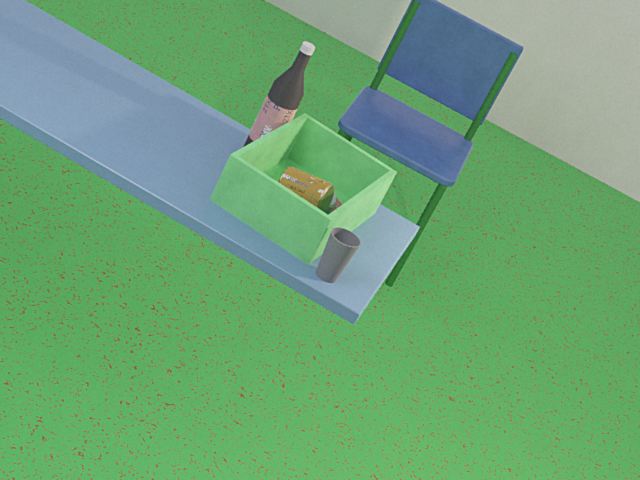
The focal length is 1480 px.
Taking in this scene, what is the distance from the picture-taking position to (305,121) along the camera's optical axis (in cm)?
347.0

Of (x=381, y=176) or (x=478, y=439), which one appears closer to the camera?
(x=381, y=176)

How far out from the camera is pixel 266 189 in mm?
3142

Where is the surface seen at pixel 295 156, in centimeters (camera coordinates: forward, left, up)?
(351.0, 5.8, 19.7)

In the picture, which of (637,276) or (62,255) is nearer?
(62,255)

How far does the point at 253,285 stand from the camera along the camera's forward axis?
4765mm

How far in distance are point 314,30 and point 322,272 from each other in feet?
12.42

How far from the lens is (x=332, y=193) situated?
3263mm

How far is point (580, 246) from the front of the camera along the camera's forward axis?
19.893 feet

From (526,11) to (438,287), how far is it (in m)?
1.78

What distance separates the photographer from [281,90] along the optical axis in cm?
335.9

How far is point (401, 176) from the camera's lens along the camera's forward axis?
589.2cm

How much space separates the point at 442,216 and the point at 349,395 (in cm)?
144.0

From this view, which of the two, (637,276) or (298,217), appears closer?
(298,217)

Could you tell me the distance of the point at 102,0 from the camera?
606.2 cm

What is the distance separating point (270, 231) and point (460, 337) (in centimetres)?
199.9

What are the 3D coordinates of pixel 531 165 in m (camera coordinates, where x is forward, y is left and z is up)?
(6.543, -0.933, 0.329)
